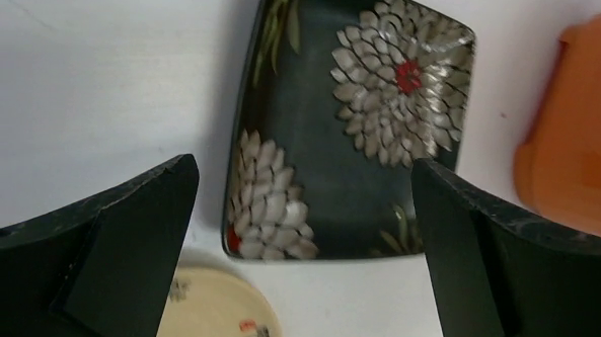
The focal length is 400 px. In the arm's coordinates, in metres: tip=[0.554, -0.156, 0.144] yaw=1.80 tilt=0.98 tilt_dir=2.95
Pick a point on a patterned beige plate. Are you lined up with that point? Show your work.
Patterned beige plate: at (217, 317)
Spot straight below the gripper: (211, 143)
Offset right in the picture ≈ 0.003 m
Offset up in the picture ≈ -0.113 m
Picture right, in the arm's axes = (cos(yaw), sin(yaw)) = (cos(1.80), sin(1.80)) = (-0.227, 0.974)
Picture up, in the arm's axes = (-sin(yaw), cos(yaw)) = (-0.974, -0.227)
Move = offset right · picture right + offset up · picture up = 0.003 · (-0.227, 0.974) + (-0.113) · (-0.974, -0.227) = (0.109, 0.029) m
Target = tip + move = (0.554, -0.156) + (0.109, 0.029) = (0.663, -0.127) m
Length of the move = √(0.109² + 0.029²) = 0.113 m
Lined up (within 0.02 m)? 0.113 ≥ 0.02, so no
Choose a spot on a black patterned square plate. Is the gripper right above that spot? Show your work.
Black patterned square plate: at (357, 82)
Spot straight below the gripper: (211, 143)
Offset right in the picture ≈ 0.103 m
Offset up in the picture ≈ 0.041 m
Picture right, in the arm's axes = (cos(yaw), sin(yaw)) = (cos(1.80), sin(1.80)) = (-0.227, 0.974)
Picture up, in the arm's axes = (-sin(yaw), cos(yaw)) = (-0.974, -0.227)
Move = offset right · picture right + offset up · picture up = 0.103 · (-0.227, 0.974) + 0.041 · (-0.974, -0.227) = (-0.063, 0.091) m
Target = tip + move = (0.554, -0.156) + (-0.063, 0.091) = (0.491, -0.065) m
Length of the move = √((-0.063)² + 0.091²) = 0.111 m
Lined up (within 0.02 m)? 0.111 ≥ 0.02, so no
